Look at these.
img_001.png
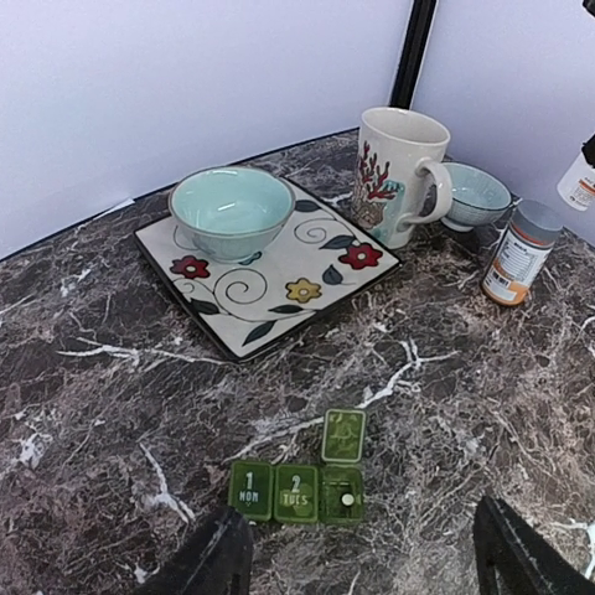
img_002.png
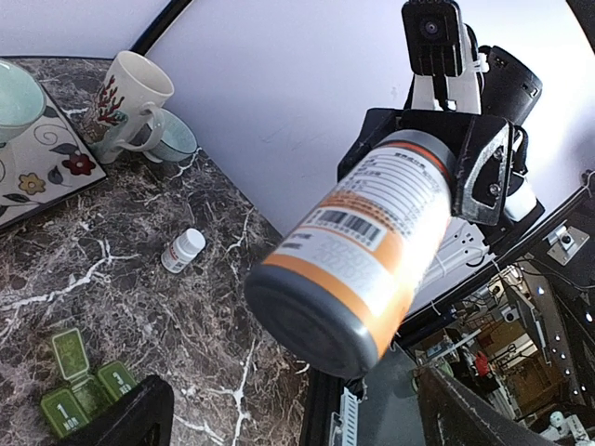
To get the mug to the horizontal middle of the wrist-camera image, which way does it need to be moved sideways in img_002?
right

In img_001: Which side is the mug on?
right

